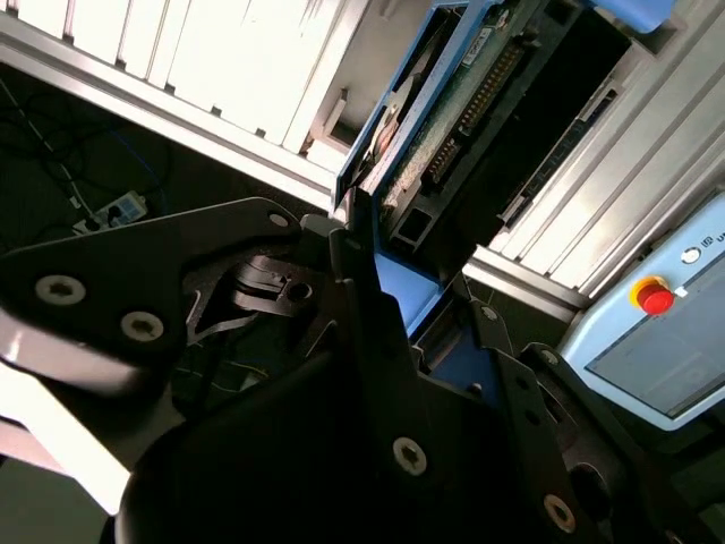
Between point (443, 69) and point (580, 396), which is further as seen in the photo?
point (443, 69)

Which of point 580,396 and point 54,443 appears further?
point 580,396

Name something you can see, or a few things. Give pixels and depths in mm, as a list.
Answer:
- teach pendant [657, 341]: 475 mm
- disk [453, 108]: 127 mm

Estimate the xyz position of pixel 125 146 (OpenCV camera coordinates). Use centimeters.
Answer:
(-64.3, -33.5, 121.3)

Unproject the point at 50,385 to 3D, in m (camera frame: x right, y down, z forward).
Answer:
(-0.045, 0.017, 0.065)

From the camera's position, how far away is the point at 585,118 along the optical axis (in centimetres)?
35.4

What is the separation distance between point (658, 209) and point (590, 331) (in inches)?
5.37

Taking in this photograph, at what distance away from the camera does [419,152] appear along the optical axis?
139 millimetres

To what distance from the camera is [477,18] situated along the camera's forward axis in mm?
129

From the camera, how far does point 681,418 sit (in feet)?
1.760

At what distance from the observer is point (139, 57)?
351 millimetres

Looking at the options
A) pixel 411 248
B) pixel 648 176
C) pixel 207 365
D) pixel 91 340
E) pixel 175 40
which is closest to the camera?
pixel 91 340

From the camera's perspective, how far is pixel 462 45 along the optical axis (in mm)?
133

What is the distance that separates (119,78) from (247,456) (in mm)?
389

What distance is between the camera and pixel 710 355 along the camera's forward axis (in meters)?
0.486

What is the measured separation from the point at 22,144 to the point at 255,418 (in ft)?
4.883

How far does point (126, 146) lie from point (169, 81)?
998 millimetres

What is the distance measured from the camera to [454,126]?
12.2 centimetres
